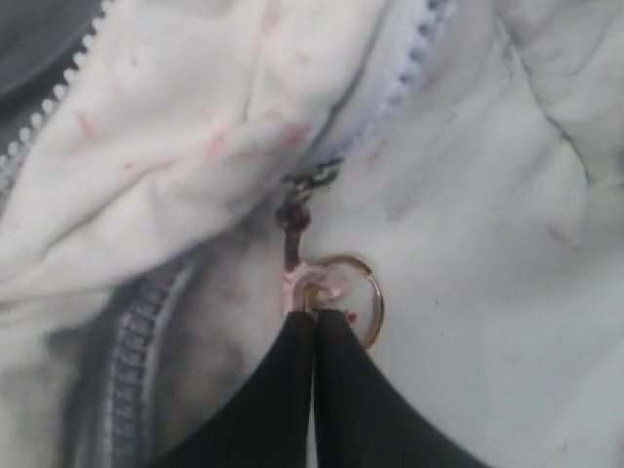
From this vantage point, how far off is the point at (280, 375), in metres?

The depth is 0.084 metres.

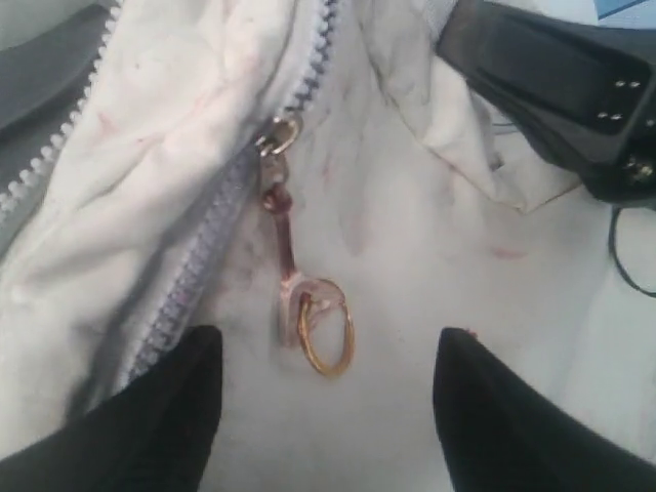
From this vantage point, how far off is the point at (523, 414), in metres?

The depth is 0.083 metres.

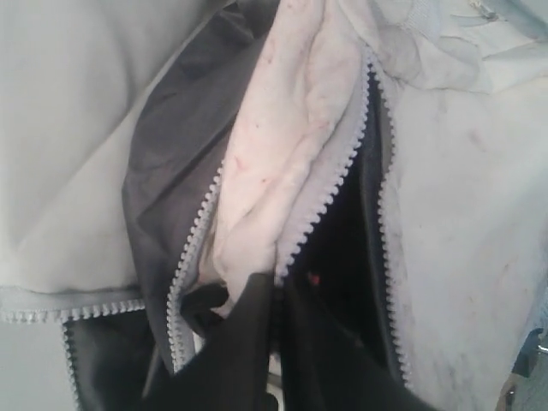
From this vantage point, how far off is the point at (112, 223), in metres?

The depth is 0.157 metres.

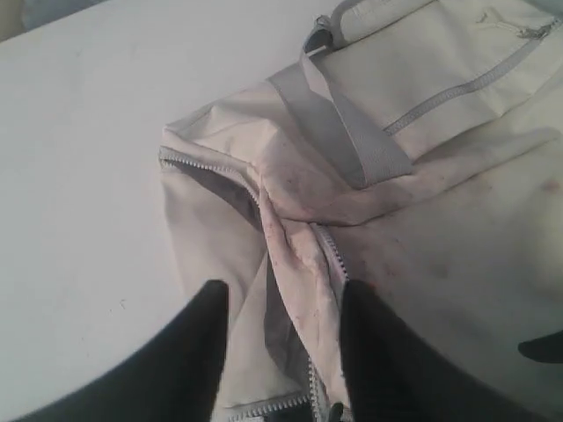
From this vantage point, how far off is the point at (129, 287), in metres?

The depth is 0.379 metres.

